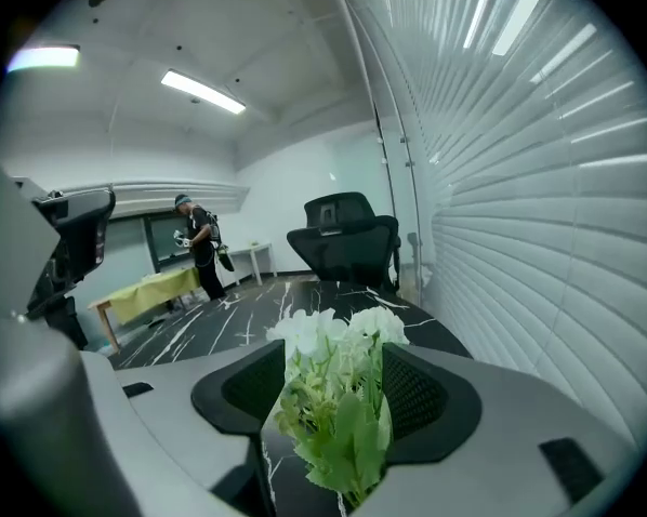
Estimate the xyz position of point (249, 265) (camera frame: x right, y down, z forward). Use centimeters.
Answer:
(-177.3, 16.6, 373.4)

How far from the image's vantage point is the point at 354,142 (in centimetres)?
237.7

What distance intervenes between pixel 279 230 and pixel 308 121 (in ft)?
7.27

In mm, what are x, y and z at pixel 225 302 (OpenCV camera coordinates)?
(-344, 153, 519)

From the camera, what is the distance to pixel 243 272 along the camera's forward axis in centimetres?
358.9

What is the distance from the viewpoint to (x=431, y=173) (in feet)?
1.19

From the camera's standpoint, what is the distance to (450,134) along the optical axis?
207 mm

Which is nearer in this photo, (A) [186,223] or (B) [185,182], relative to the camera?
(B) [185,182]

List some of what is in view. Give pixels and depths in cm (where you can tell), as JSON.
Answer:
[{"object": "flowers", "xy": [334, 407]}, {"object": "yellow-green table", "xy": [145, 287]}, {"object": "person", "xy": [205, 259], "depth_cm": 189.3}]

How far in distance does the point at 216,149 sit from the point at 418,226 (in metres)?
4.22

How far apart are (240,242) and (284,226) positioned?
1.20m

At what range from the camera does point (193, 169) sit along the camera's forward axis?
8.071 ft

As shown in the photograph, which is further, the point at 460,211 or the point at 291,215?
the point at 291,215

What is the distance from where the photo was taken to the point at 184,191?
2.27 metres

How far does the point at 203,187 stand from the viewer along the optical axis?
251.2 centimetres

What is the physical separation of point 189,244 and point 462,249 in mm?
2422

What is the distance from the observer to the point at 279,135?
280.6 cm

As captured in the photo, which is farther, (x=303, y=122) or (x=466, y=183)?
(x=303, y=122)
